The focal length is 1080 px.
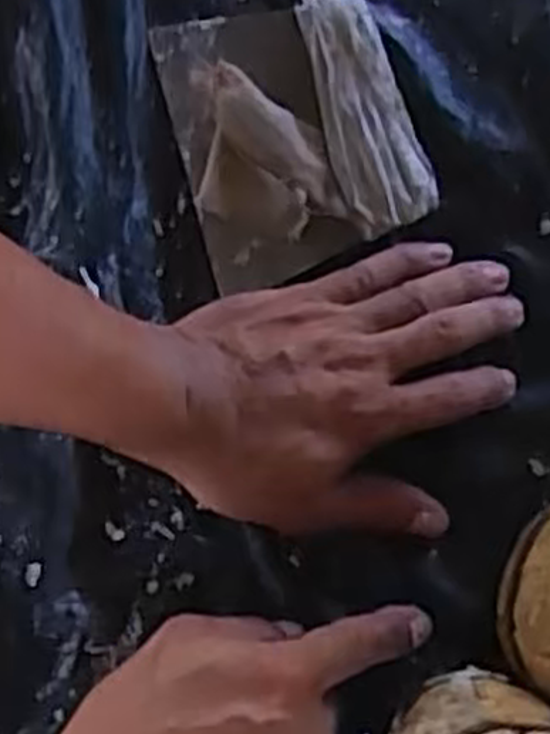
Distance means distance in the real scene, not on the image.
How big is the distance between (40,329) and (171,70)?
18.3 cm

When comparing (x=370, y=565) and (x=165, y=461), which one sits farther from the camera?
(x=370, y=565)

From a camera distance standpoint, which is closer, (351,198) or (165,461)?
(165,461)

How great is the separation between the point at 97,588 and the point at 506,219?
0.806ft

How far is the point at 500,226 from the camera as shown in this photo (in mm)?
497

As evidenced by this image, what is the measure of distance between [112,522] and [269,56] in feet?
0.735

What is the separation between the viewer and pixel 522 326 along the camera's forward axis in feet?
1.620

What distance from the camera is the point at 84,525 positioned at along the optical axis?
482mm

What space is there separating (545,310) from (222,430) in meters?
0.164

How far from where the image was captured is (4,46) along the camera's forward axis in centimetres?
49.7

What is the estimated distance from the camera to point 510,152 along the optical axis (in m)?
0.502

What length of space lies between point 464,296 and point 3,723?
26.6cm

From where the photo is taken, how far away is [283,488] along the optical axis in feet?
1.477

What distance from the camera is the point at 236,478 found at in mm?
448

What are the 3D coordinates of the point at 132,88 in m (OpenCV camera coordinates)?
(-0.068, -0.132, 0.499)

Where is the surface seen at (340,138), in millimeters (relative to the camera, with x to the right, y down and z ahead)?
(30, -104, 484)

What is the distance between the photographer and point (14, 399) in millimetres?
375

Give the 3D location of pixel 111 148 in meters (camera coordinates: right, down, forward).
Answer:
(-0.076, -0.100, 0.488)

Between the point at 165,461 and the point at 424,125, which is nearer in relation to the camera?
the point at 165,461

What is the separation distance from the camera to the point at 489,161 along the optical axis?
1.639ft

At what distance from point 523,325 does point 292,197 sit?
0.392 ft
